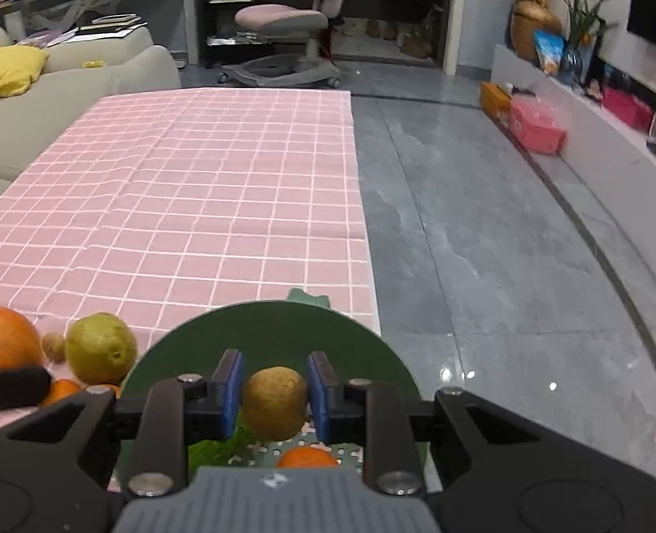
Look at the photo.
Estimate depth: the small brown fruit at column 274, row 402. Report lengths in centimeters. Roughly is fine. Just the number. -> 12
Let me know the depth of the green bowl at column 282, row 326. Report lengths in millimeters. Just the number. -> 319
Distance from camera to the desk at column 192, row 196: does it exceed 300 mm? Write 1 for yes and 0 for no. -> 1
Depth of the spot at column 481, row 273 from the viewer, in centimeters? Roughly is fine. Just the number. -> 112
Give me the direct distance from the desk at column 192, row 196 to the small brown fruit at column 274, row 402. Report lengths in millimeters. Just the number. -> 493
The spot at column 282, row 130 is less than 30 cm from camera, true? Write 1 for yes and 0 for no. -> 0
